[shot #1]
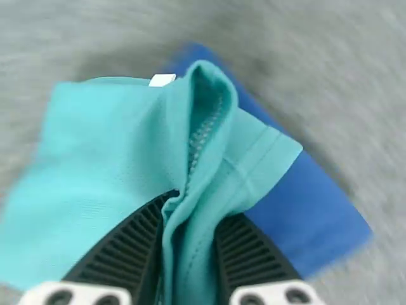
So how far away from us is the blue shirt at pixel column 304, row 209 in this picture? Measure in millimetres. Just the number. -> 193
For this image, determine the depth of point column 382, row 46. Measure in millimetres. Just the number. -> 216
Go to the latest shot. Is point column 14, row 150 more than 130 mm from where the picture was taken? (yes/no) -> yes
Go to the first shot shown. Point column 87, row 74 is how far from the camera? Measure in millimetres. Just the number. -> 221
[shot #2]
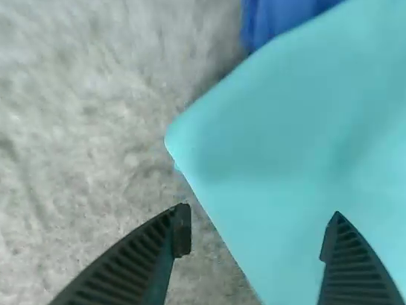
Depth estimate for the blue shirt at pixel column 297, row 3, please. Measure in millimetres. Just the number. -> 118
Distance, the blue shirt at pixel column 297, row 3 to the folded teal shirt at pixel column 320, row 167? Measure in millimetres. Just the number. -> 70
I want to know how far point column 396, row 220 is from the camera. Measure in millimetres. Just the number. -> 160
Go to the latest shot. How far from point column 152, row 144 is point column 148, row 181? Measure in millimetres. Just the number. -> 20
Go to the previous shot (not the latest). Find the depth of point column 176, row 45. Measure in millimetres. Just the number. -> 219
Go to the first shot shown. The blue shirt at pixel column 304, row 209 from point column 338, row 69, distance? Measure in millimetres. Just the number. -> 109
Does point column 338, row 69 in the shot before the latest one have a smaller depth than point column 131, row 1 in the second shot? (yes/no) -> no
